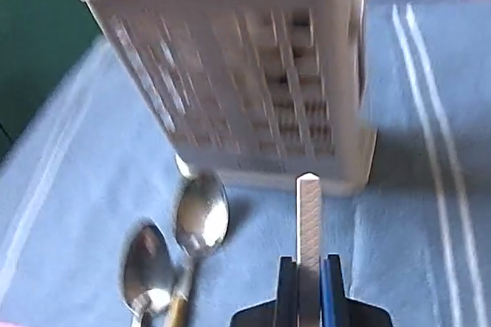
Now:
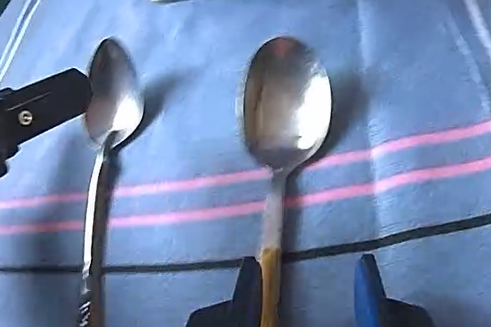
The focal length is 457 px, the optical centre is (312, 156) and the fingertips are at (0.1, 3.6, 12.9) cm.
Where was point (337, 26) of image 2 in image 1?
[337, 244]
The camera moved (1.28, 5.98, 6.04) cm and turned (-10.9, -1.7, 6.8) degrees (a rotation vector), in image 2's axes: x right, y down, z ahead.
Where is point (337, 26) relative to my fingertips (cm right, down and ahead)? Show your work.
In image 1: (337, 244)
Lens distortion: small
With the camera's turn undone = (337, 244) rotated by (10.9, 1.7, -6.8) degrees = (355, 152)
Disparity in y = 152 - 26 = 126 px
Pixels from centre = 152 - 156 = -4 px
Depth = (focal length × move down - pixels from centre × move ahead) / disparity = (457 × 5.98 - (-4) × 6.04) / 126 = (2732.86 - (-24.16)) / 126 = 2757.02 / 126 = 21.9 cm
Right of the camera = (x - centre x) × depth / focal length = (337 - 312) × 21.9 / 457 = 1.2 cm
Down from the camera = (y - centre y) × depth / focal length = (26 - 156) × 21.9 / 457 = -6.2 cm
From the fingertips = (right, down, depth) - fingertips = (1.2, -6.2, 21.9) - (0.1, 3.6, 12.9) = (1.1, -9.8, 9.0) cm
Is that point where the fingertips would close? no
